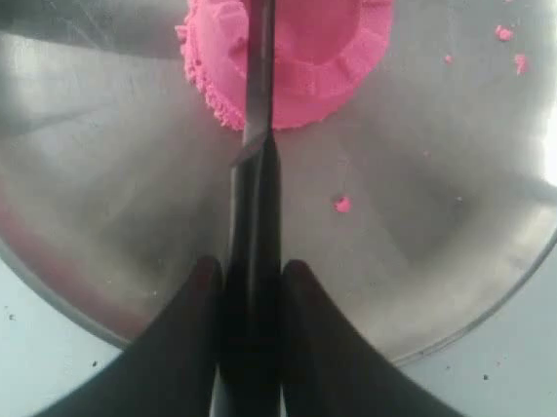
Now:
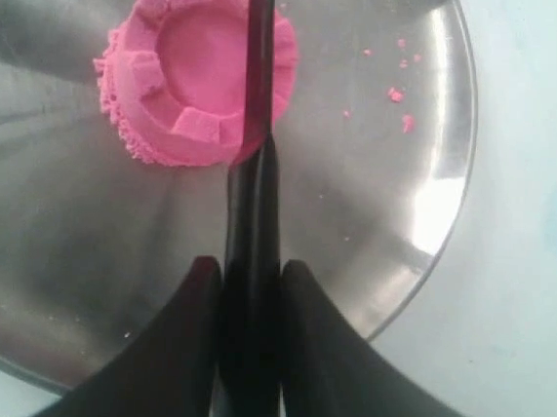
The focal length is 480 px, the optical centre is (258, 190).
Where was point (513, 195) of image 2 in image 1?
out of view
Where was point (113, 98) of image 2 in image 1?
[198, 64]
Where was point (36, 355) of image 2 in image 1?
[144, 329]
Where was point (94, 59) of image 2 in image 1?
[175, 27]
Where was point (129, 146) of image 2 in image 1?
[217, 113]
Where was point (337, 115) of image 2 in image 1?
[436, 63]
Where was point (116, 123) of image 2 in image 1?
[203, 89]
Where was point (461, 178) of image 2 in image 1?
out of view
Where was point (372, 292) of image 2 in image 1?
[491, 257]
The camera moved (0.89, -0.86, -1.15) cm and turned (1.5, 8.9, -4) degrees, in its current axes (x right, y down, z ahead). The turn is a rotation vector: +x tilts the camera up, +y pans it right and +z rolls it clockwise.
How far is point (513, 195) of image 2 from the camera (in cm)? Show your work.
In image 1: out of view, so can't triangulate
Depth by eye ≈ 25.8 cm
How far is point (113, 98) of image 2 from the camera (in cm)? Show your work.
In image 1: (198, 64)
Lens distortion: small
Without the rotation = (198, 64) rotated by (-1.5, -8.9, 4) degrees = (130, 67)
Parallax in y = 67 − 98 = -31 px
Pixels from centre = 67 − 190 = -123 px
Depth = (focal length × move down − pixels from centre × move ahead) ÷ parallax = (480 × (-0.86) − (-123) × (-1.15)) ÷ (-31) = (-412.8 − 141.45) ÷ (-31) = -554.25 ÷ (-31) = 17.9 cm
